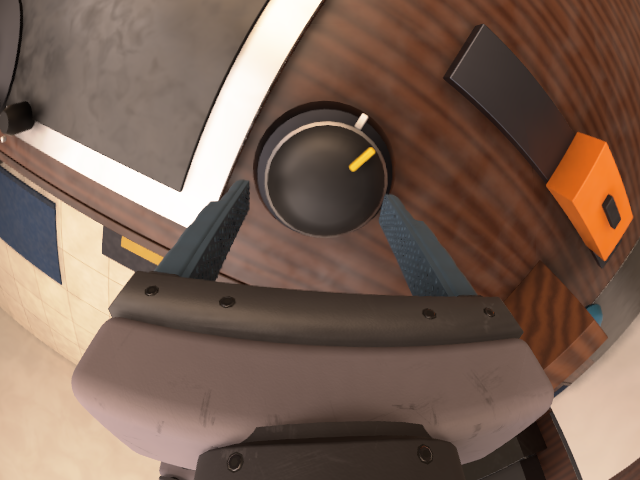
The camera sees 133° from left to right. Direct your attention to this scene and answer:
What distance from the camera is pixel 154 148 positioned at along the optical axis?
0.730ft

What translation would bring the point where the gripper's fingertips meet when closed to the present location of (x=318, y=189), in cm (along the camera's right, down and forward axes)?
(0.2, -1.0, 0.8)

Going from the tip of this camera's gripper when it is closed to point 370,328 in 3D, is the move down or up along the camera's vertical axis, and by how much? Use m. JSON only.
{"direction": "down", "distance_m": 0.053}

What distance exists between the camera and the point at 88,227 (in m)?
1.271

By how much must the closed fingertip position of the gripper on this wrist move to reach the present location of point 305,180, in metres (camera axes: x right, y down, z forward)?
(-0.009, -0.017, 0.004)

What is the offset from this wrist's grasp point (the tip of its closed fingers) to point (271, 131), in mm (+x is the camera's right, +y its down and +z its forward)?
(-39, -64, 15)

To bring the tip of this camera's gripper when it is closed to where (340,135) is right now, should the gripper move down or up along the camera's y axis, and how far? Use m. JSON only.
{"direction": "up", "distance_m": 0.050}

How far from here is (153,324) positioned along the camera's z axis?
0.198 ft

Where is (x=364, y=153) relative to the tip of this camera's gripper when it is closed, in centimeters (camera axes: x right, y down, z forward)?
(3.6, -3.5, -1.0)

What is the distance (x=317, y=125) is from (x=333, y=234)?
95mm

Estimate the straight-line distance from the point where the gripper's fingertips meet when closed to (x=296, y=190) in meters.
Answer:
0.020

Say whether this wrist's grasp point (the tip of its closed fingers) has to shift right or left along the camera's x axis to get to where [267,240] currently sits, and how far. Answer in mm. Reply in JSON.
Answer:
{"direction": "left", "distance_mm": 55}

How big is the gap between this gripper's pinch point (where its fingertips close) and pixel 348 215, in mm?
34

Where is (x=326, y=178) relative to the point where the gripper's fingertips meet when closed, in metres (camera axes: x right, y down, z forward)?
(0.008, -0.018, 0.003)

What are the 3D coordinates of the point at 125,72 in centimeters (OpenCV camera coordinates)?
(-18.5, -15.9, 18.1)

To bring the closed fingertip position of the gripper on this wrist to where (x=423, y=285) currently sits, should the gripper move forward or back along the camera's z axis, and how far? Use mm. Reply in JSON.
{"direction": "back", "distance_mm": 81}

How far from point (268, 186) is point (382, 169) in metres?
0.095

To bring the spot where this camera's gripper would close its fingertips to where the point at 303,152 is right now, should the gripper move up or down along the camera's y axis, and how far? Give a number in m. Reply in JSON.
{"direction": "up", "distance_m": 0.037}

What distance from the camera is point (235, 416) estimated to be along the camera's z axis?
4.3 centimetres

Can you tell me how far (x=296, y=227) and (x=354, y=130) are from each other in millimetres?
96
